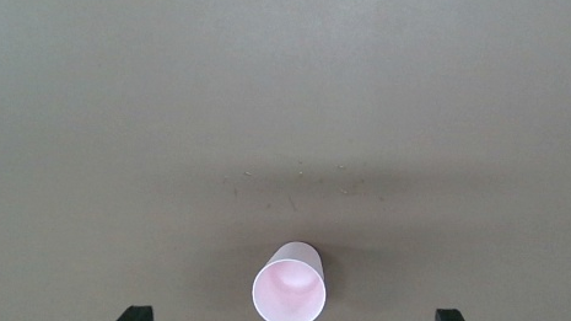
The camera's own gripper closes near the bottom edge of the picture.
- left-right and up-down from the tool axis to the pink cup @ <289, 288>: Left 3.5 centimeters, down 14.7 centimeters.
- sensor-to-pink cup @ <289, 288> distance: 55.9 centimeters.
